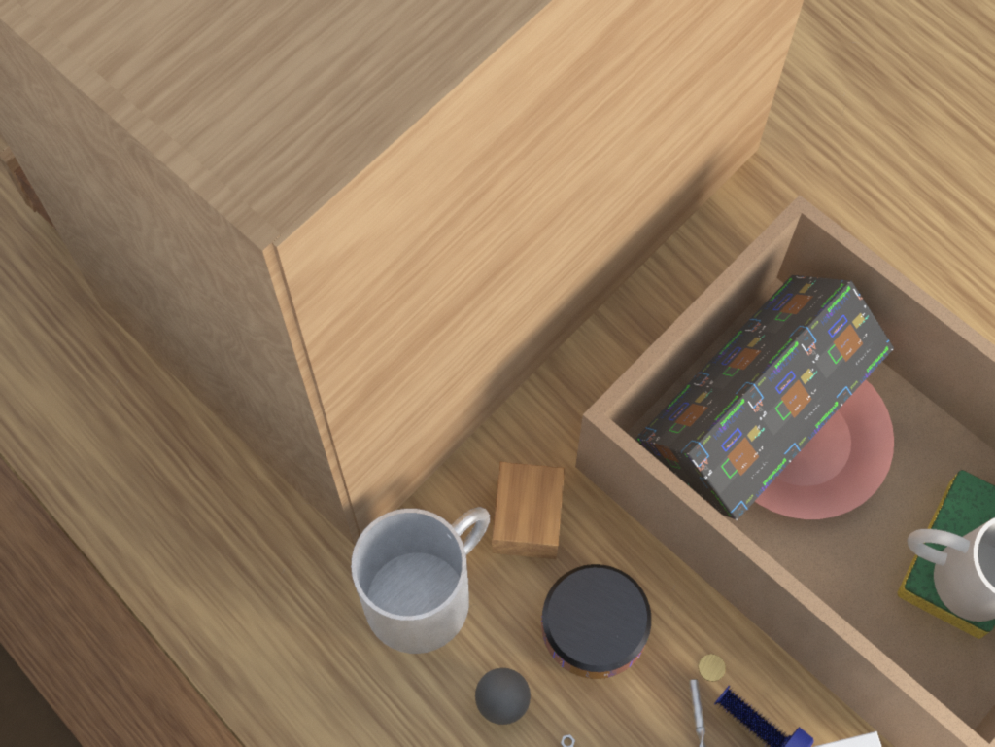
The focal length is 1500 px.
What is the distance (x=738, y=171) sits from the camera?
53.17 inches

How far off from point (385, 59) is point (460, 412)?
44.7cm

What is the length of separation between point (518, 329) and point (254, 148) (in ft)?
1.392

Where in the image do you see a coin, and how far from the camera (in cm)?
(711,667), 117.6 cm

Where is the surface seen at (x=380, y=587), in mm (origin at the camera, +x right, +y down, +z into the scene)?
(-94, 171, 1199)

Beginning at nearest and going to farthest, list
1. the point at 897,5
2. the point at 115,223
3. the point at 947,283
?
1. the point at 115,223
2. the point at 947,283
3. the point at 897,5

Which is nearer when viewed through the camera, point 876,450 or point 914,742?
point 914,742

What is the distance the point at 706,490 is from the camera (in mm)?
1149

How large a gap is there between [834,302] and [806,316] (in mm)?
23

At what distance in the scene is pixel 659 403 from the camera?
4.137 ft

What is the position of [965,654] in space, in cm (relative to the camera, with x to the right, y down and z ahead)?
(36.8, 22.1, 117.9)

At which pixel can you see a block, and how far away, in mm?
[528, 511], 1184 mm

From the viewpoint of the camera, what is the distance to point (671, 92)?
1058 mm

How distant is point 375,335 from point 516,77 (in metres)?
0.191

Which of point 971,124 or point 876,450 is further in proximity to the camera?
point 971,124

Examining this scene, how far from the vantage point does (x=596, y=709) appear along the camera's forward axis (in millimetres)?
1165

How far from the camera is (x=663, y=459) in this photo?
1171 millimetres

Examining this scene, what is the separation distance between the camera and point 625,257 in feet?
4.114

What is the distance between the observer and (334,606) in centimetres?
119.7
